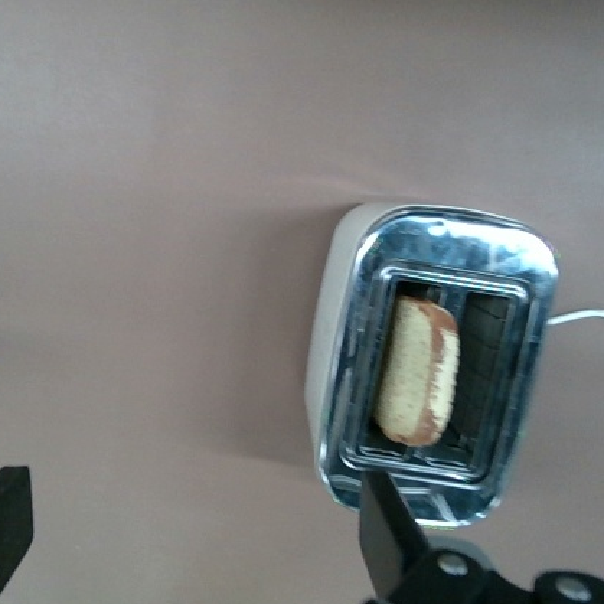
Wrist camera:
- Tell me the distance between the camera and the bread located at <423, 356>. Don't use digits.
- Three hundred ninety-one millimetres
- Give the true size of the bread located at <423, 356> along its longest axis. Don't use digits.
- One hundred four millimetres
